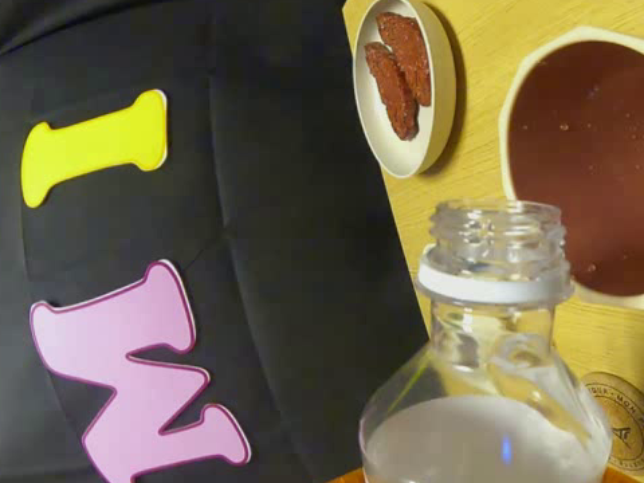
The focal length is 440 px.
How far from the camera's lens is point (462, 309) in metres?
0.078

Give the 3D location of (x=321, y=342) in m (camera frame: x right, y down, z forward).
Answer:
(-0.006, 0.174, 0.660)

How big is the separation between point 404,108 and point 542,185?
309 mm

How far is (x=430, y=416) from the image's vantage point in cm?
7.9

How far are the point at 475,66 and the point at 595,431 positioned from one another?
0.338 metres

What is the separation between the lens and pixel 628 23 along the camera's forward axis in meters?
0.169

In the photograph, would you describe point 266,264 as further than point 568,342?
Yes

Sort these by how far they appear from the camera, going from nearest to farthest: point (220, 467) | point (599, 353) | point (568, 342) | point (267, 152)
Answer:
1. point (599, 353)
2. point (568, 342)
3. point (220, 467)
4. point (267, 152)

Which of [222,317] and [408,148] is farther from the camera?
[222,317]

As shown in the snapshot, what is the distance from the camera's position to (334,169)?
28.56 inches

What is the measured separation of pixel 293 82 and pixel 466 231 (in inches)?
30.04

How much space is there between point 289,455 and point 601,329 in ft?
1.797

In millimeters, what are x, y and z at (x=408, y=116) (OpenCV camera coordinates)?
(78, -144, 419)

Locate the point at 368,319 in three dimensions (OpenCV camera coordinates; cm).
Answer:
(6.9, 13.9, 67.1)

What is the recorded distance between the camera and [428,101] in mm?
377

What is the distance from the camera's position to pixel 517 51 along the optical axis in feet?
0.880

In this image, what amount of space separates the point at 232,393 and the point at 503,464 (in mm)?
630

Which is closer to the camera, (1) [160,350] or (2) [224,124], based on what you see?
(1) [160,350]

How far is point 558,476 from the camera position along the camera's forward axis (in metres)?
0.064

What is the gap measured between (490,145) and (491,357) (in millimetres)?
295

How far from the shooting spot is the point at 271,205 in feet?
2.309

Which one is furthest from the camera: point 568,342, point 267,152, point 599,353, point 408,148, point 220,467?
point 267,152

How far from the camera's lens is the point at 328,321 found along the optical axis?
0.667 m
